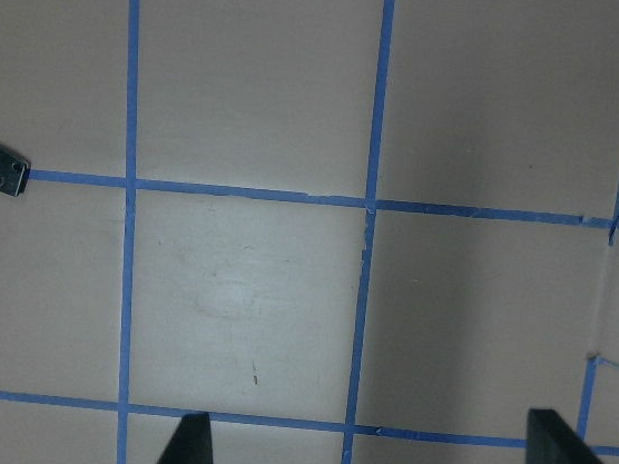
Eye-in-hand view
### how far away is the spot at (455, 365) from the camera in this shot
529 mm.

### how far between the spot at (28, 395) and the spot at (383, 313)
389 mm.

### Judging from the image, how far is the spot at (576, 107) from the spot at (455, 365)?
281 mm.

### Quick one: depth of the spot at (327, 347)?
534 mm.

